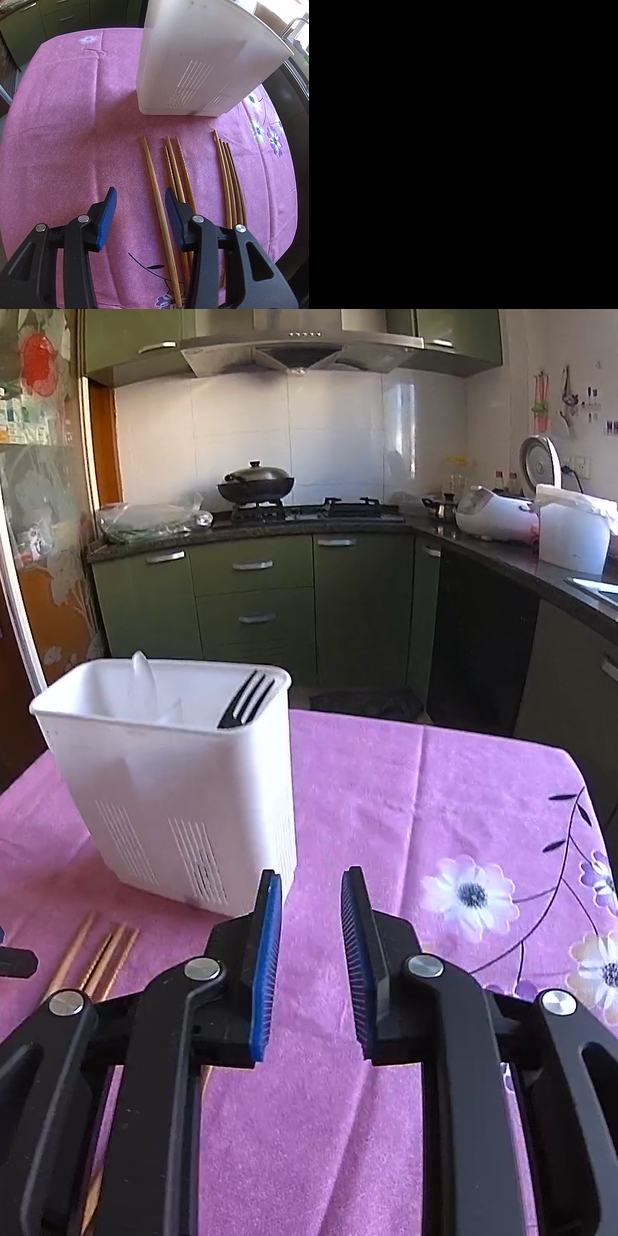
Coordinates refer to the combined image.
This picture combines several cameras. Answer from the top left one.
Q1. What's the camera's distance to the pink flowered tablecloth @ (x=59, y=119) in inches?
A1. 6.0

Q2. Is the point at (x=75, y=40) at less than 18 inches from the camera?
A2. Yes

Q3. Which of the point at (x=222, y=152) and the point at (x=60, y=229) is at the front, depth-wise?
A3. point at (x=60, y=229)

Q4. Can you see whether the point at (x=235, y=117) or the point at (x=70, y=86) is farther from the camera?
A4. point at (x=235, y=117)

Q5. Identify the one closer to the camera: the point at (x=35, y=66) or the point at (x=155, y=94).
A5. point at (x=155, y=94)

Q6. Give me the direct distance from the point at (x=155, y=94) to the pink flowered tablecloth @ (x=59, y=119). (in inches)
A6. 4.8

